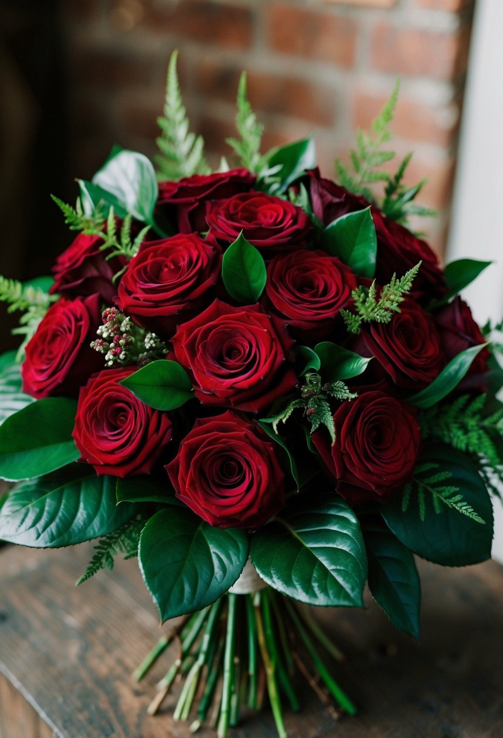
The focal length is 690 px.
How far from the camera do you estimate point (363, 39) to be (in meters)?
1.18

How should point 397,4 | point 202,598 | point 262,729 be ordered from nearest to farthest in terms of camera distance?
point 202,598, point 262,729, point 397,4

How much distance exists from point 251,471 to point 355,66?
94cm

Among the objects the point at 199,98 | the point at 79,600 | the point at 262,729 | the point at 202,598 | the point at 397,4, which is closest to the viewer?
the point at 202,598

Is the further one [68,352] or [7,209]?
[7,209]

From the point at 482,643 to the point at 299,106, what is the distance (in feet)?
3.18

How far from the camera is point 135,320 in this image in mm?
546

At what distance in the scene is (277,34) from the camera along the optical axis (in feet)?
4.20

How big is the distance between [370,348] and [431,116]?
0.78 metres

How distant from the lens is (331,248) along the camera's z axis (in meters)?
0.59

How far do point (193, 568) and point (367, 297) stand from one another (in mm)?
243

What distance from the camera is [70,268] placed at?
1.96ft

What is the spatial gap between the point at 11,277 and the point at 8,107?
362 millimetres

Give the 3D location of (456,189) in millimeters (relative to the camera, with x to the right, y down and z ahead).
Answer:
(362, -317, 1222)

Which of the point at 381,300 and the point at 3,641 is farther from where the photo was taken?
the point at 3,641

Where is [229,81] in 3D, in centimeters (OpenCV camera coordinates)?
(-4, -57, 138)

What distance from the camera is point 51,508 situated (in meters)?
0.56

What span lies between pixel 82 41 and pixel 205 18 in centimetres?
38

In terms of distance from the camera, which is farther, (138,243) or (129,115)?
(129,115)

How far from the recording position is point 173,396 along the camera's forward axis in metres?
0.52

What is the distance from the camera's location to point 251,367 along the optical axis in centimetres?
50

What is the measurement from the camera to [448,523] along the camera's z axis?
0.56 m

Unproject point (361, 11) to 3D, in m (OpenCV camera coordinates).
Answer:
(0.18, -0.60, 1.16)
